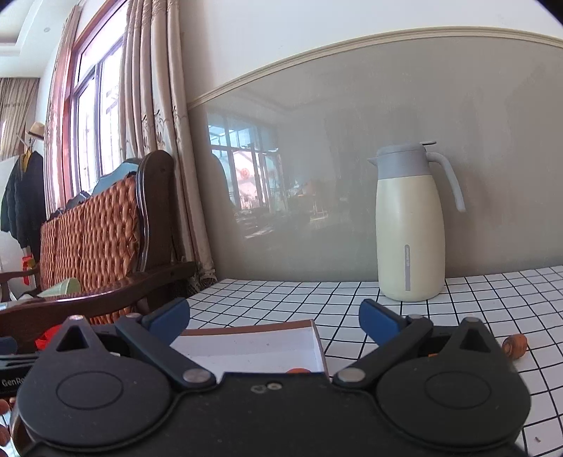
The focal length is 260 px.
How far apart, point to point, are the surface at (330, 309) and the cream thermos jug at (410, 243)? Tell me briefly.
I get 17.9 cm.
